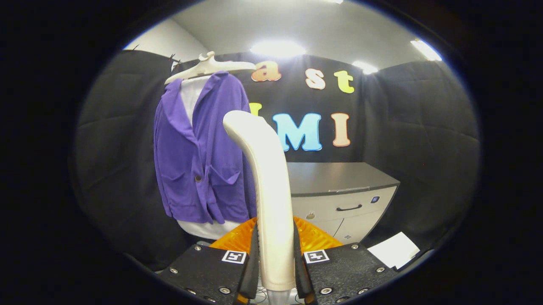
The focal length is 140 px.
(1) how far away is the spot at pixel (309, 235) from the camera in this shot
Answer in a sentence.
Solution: The camera is 3.7 inches from the spot at pixel (309, 235).
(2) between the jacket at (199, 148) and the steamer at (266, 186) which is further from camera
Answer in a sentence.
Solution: I think the jacket.
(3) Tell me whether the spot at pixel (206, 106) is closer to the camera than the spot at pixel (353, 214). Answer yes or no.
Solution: yes
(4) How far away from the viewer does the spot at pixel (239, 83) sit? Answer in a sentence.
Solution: I'd say 14.5 inches.
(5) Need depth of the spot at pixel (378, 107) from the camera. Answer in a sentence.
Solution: The spot at pixel (378, 107) sits about 32.2 inches away.
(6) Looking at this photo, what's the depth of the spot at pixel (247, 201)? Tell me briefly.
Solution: 17.0 inches or so.
